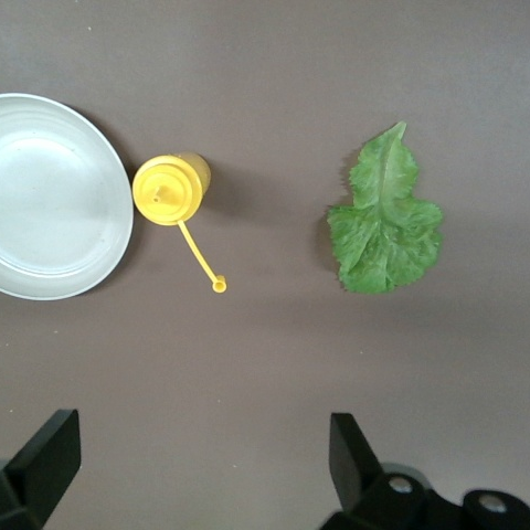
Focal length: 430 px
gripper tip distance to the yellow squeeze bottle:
6.5 in
